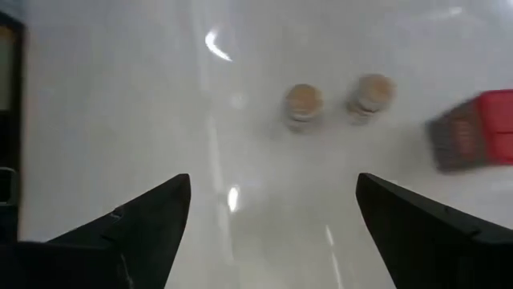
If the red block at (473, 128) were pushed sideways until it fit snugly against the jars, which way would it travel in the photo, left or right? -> Left
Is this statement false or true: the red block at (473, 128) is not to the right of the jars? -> False
